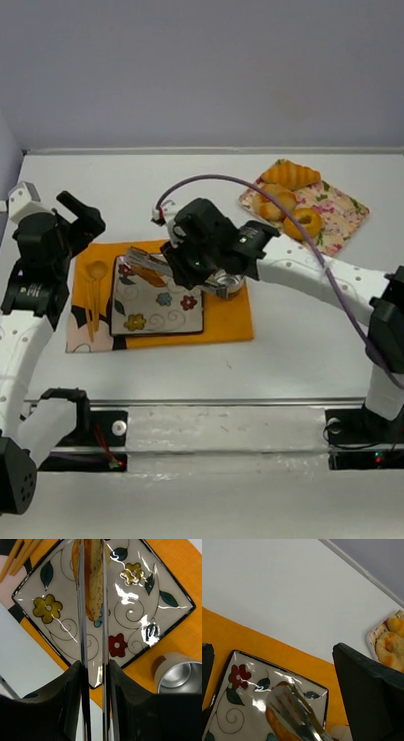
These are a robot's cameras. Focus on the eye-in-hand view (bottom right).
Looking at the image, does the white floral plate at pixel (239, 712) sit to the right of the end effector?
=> No.
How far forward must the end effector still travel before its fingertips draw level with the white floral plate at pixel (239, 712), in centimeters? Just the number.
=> 2.2
